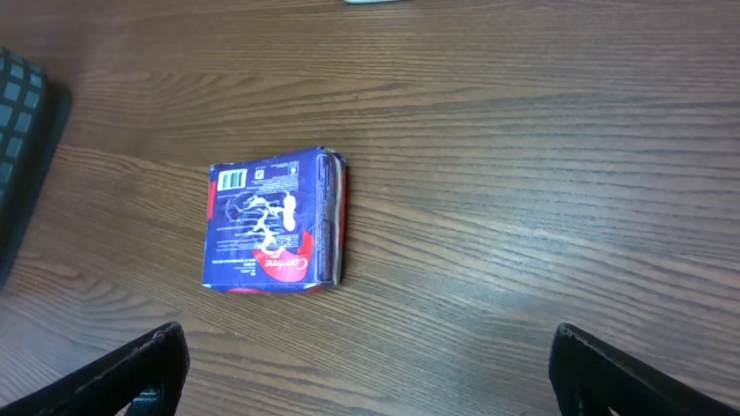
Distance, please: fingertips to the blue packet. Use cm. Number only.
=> 24.6
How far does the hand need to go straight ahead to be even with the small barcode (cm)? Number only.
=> 25.4
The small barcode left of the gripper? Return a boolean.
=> True
